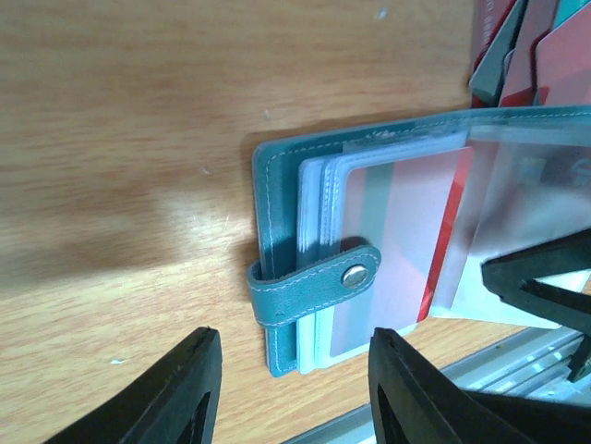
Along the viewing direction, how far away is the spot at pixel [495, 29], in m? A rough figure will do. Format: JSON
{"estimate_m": 0.12}
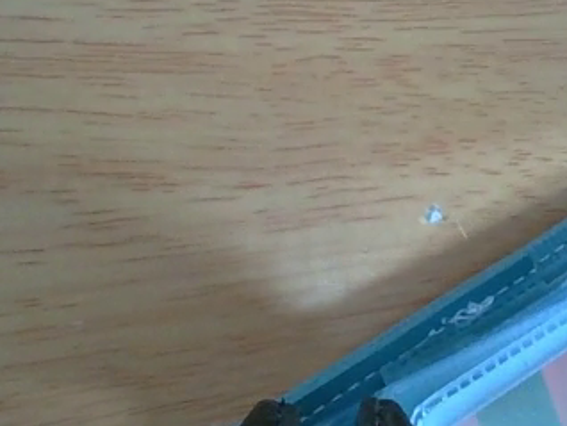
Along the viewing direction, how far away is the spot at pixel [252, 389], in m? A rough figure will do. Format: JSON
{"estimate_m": 0.10}
